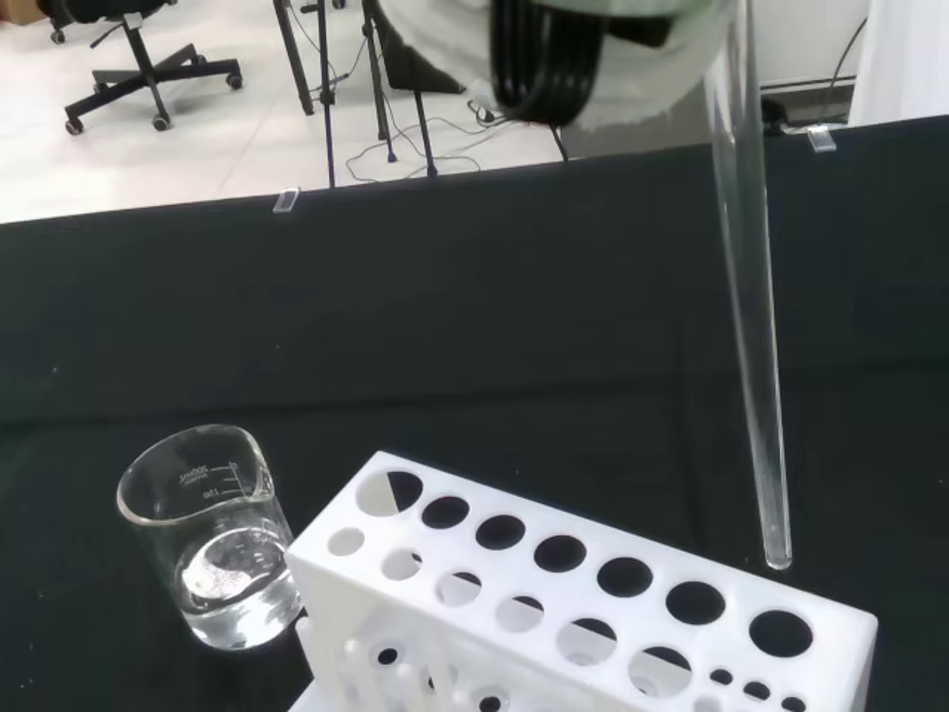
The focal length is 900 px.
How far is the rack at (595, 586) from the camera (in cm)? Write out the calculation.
Actual size ≈ 20.3 cm
Edge pixels: (295, 581), (774, 581)
Size in pixels = 774 - 295 = 479 px
Distance = focal length × actual size / size in pixels = 900 × 20.3 / 479 = 38.1 cm
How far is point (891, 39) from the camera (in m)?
1.831
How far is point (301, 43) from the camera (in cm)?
357.1
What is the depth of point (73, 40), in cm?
444.7
